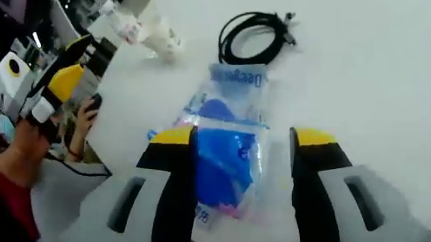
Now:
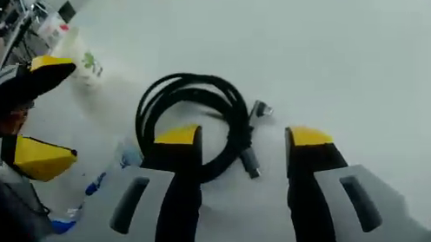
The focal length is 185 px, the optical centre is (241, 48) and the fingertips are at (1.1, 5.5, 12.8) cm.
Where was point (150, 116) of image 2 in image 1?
[227, 42]
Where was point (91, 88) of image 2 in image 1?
[174, 55]
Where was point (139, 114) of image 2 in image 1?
[220, 43]
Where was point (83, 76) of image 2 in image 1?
[168, 45]
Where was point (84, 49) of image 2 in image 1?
[168, 27]
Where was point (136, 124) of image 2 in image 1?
[218, 52]
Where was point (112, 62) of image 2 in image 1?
[185, 36]
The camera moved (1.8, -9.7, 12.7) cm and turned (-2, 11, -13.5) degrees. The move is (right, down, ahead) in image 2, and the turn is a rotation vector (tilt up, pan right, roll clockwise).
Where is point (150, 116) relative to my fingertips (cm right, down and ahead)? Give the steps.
Match in image 1: (227, 42)
Lens distortion: too large to triangulate
Depth ≈ 15.3 cm
Right of the camera ≈ -8.7 cm
Down from the camera ≈ 6.6 cm
Offset = (right, down, depth) - fingertips = (-8.7, 6.6, 15.3) - (1.1, 5.5, 12.8) = (-9.8, 1.1, 2.5) cm
Is that point where the fingertips would close? no
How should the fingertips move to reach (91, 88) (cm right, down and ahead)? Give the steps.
Match in image 1: (174, 55)
Lens distortion: too large to triangulate
Depth ≈ 19.8 cm
Right of the camera ≈ -21.8 cm
Down from the camera ≈ 5.8 cm
Offset = (right, down, depth) - fingertips = (-21.8, 5.8, 19.8) - (1.1, 5.5, 12.8) = (-22.9, 0.3, 7.0) cm
Is that point where the fingertips would close? no
